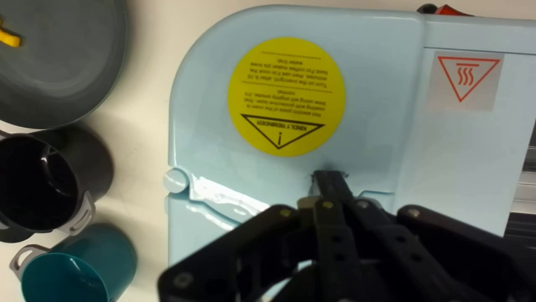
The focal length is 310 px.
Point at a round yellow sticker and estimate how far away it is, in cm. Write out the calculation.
Position in the image: (287, 96)
Opposite edges: (286, 37), (286, 156)
Span in the image = 156 − 37 = 119 px
True span ≈ 6.5 cm
Depth = focal length × true span ÷ span in the image = 310 × 6.5 ÷ 119 = 16.9 cm
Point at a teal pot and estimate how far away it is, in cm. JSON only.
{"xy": [67, 272], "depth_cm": 43.8}
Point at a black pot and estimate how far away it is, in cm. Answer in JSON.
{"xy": [38, 180], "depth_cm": 40.9}
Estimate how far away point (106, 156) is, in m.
0.411
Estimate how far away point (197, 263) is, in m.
0.093
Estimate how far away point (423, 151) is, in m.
0.175
